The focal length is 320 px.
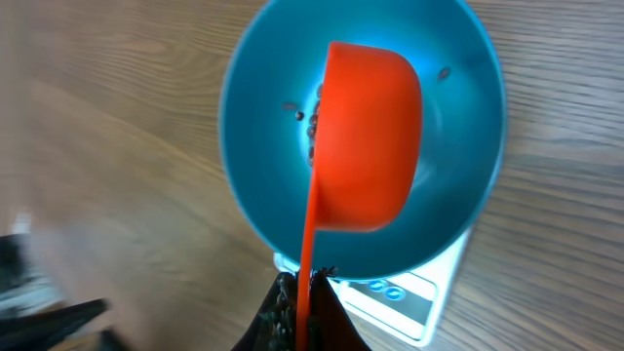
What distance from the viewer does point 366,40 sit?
0.207 m

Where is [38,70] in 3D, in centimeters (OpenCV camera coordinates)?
(-53.9, -20.6, 62.4)

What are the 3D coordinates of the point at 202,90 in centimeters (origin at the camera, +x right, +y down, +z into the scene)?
(-12.6, -9.9, 37.1)

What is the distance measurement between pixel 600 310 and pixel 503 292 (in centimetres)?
5.0

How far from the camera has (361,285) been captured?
26.0 cm

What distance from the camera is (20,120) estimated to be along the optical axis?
69.7 centimetres

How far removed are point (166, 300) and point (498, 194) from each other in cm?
43.9

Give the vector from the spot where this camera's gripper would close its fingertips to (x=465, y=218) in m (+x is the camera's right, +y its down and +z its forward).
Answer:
(0.069, -0.015, 0.044)

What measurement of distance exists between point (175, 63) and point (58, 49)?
1.135 feet

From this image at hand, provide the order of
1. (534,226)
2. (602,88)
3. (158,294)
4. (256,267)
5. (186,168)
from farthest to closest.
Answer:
(158,294)
(186,168)
(256,267)
(534,226)
(602,88)

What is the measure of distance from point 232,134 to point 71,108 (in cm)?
51.5

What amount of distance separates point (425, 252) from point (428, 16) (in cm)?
11.8

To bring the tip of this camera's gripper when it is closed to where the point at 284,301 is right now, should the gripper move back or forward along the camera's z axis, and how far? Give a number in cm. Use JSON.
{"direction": "back", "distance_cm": 2.2}

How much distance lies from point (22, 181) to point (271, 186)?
80.1cm

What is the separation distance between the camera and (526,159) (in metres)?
0.207

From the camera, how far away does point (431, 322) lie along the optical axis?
23.2cm

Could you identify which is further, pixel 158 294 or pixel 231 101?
pixel 158 294

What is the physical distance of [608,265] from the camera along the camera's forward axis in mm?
190

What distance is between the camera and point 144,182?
0.453m

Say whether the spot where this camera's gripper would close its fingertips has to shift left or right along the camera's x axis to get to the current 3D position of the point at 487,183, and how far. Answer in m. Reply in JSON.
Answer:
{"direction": "right", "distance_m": 0.073}

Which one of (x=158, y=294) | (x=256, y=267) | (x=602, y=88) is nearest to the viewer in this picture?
(x=602, y=88)

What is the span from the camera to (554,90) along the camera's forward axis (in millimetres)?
196

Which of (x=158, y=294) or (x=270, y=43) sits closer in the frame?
(x=270, y=43)

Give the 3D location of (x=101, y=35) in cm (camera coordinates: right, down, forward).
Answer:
(-32.2, -21.5, 48.6)

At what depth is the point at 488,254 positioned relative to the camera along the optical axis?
0.224 metres

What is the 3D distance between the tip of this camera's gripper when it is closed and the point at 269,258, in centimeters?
25.1

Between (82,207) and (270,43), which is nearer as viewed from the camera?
(270,43)
